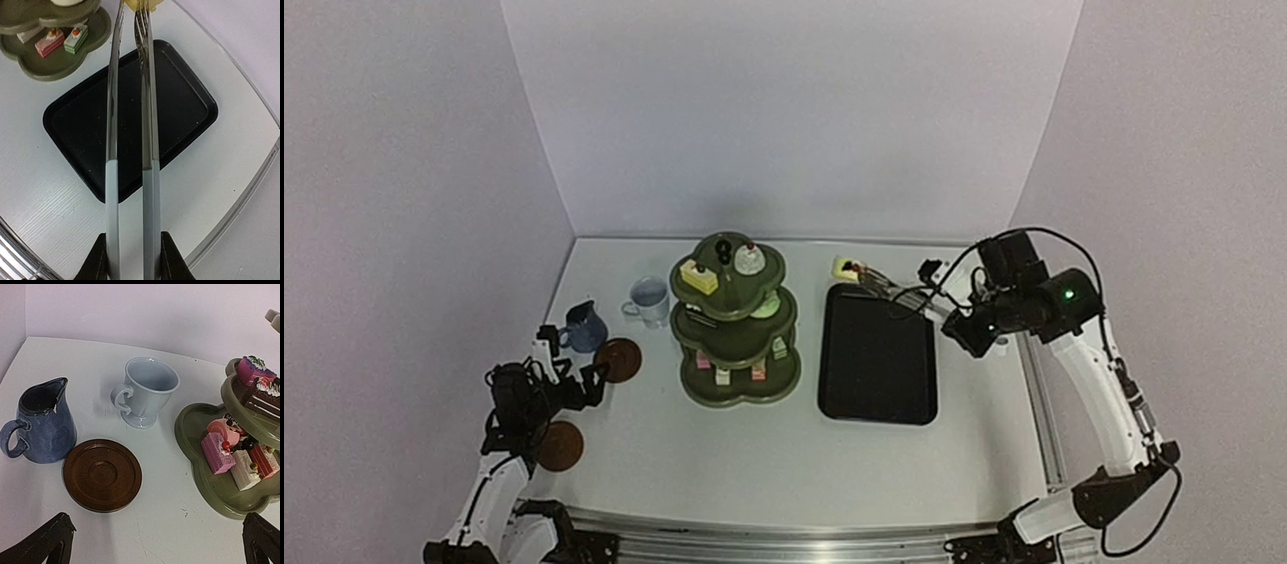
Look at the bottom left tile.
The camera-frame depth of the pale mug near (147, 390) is 0.272 m.
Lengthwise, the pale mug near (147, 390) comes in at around 0.119 m.
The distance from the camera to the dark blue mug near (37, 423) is 0.208 m.
